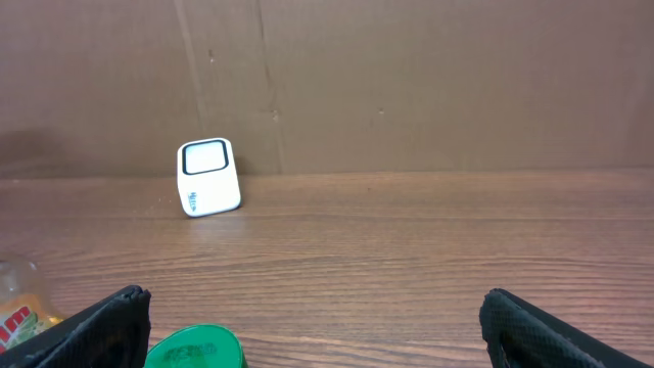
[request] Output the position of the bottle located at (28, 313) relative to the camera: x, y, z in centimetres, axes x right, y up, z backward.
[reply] -20.4, -9.0, -22.7
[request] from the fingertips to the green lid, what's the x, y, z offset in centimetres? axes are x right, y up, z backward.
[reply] -7.6, -6.8, -11.2
